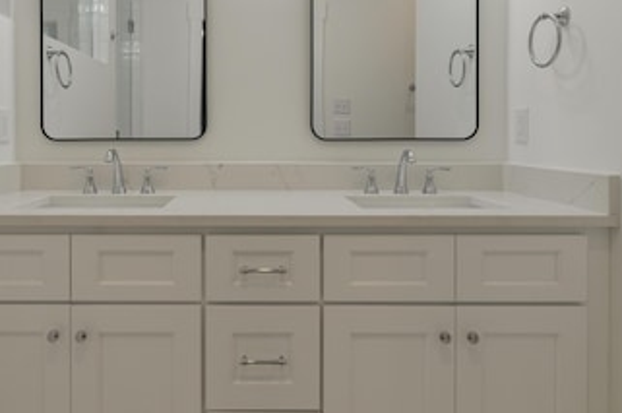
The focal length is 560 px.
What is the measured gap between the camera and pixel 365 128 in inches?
79.5

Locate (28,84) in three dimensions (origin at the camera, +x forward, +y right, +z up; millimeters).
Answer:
(1893, -1029, 440)

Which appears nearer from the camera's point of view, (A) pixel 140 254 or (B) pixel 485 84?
(A) pixel 140 254

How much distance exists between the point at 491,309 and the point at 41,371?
1137 mm

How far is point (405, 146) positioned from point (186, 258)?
0.98 meters

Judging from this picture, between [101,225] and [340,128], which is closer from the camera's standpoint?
[101,225]

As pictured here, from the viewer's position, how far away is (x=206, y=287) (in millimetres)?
1433

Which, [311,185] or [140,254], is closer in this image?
[140,254]

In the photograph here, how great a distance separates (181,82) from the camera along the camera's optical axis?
1.93 meters

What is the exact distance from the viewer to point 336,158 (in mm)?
2039

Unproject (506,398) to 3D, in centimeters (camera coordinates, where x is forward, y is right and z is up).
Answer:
(154, 48, -47)

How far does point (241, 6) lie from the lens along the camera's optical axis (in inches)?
75.7

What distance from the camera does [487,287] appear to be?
150 cm

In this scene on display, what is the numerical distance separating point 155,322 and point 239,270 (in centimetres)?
25

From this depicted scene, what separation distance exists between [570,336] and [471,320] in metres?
0.25

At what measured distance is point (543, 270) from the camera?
1.52 m

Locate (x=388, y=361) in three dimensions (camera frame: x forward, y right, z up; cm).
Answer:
(150, 18, -38)

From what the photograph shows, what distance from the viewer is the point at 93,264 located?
4.57 ft

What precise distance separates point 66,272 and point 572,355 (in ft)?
4.22

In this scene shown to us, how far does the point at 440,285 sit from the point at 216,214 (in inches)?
23.3

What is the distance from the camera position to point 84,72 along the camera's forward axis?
1.90 m
